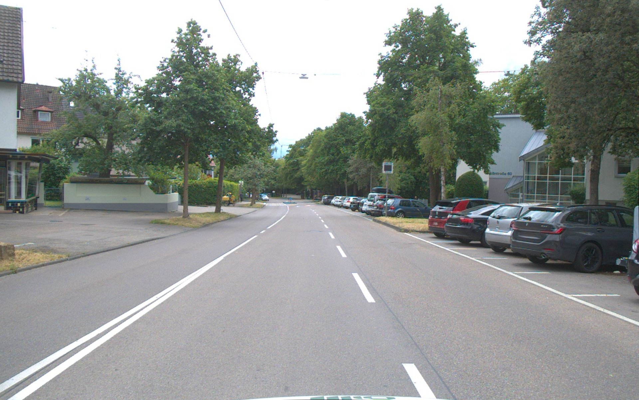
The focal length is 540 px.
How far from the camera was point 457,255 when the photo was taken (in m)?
14.4

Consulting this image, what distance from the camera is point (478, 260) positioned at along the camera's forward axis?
13.3 meters

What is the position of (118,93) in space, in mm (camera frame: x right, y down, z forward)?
(-13970, -6659, 36490)

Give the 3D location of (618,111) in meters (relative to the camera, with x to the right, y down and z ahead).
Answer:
(9.33, -2.59, 17.06)

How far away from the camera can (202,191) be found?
63.2 meters

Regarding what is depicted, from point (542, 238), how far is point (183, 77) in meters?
20.4

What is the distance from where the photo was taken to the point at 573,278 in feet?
35.2

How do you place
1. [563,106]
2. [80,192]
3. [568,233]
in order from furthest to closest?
[80,192], [563,106], [568,233]

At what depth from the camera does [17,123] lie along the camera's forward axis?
26557mm

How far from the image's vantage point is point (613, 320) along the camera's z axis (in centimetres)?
698

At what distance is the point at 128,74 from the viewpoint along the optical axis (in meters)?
37.0

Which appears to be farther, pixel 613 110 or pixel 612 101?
pixel 613 110

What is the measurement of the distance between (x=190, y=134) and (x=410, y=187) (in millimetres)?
56416

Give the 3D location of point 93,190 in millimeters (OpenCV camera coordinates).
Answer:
(-15472, -414, 35953)

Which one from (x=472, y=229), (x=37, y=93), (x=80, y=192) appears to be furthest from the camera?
(x=37, y=93)

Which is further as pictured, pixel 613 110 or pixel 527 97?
pixel 527 97

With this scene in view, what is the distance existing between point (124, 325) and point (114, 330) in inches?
6.6

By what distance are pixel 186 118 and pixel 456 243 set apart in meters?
13.8

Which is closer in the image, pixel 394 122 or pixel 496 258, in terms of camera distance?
pixel 496 258

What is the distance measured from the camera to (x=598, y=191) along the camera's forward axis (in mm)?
34363

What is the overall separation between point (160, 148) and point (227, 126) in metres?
3.47

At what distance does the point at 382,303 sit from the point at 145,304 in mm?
3436

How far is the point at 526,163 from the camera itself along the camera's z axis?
45128 millimetres
